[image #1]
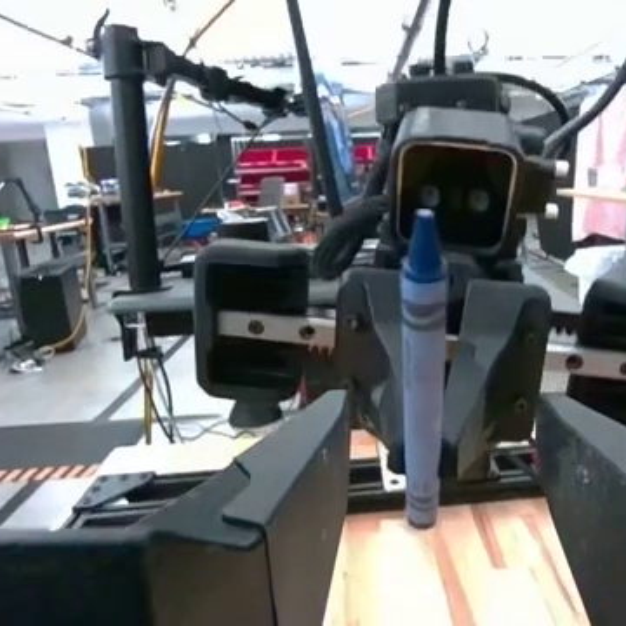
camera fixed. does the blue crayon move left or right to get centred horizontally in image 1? Left.
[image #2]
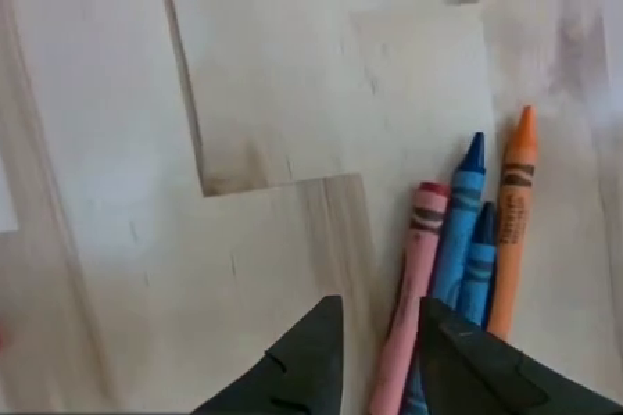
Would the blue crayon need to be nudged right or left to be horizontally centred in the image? Left.
